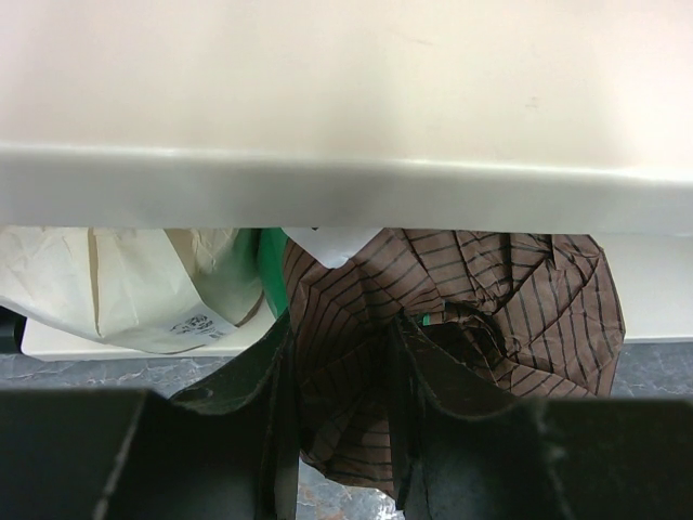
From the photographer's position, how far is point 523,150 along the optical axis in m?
0.07

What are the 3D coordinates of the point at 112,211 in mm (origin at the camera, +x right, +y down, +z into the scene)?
(-39, -8, 68)

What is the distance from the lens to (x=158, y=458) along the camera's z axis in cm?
4.0

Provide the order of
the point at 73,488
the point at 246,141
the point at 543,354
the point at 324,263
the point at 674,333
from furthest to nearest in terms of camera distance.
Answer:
1. the point at 674,333
2. the point at 543,354
3. the point at 324,263
4. the point at 246,141
5. the point at 73,488

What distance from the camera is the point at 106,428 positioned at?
0.03 m

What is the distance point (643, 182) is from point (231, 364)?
0.09 m

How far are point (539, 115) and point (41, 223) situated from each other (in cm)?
8.3

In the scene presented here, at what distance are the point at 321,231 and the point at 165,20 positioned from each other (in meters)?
0.06

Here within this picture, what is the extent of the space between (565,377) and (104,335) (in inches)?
5.89

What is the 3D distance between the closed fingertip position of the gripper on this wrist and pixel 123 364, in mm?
181

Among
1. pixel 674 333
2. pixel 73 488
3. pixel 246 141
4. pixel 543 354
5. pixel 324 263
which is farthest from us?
pixel 674 333

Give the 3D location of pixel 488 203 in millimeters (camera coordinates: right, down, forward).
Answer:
(23, -10, 72)

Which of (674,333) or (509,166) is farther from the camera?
(674,333)

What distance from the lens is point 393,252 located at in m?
0.11

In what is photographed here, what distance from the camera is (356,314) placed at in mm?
118

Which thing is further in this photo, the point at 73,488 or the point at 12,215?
the point at 12,215

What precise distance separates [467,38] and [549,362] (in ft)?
0.33

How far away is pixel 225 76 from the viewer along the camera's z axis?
0.200 ft

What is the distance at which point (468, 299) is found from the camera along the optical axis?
0.12 m

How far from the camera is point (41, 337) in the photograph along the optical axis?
229 mm

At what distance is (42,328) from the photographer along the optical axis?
0.23 m

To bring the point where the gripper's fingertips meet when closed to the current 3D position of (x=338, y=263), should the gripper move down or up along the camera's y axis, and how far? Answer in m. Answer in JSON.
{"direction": "up", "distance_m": 0.018}

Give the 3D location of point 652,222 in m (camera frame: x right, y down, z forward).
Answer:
(0.058, -0.008, 0.081)

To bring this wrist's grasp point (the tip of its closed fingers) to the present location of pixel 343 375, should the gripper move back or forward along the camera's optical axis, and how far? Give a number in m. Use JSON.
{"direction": "back", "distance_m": 0.028}

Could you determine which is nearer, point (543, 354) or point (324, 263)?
point (324, 263)

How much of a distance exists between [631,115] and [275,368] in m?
0.08

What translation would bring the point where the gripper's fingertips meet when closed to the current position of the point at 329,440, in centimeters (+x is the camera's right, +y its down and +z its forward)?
(-0.5, 3.4, -2.4)
